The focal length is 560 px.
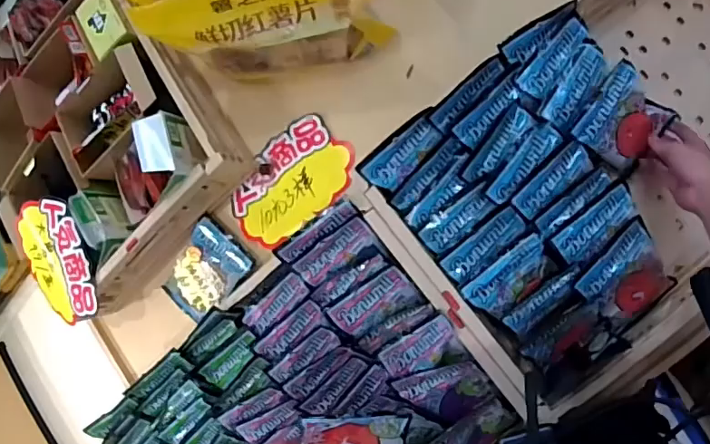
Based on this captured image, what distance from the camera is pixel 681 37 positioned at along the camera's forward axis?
0.64 metres

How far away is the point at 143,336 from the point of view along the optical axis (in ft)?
2.93

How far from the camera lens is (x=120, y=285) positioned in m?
0.87

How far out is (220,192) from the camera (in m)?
0.82

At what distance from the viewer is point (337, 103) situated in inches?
31.85

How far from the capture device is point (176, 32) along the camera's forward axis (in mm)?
663
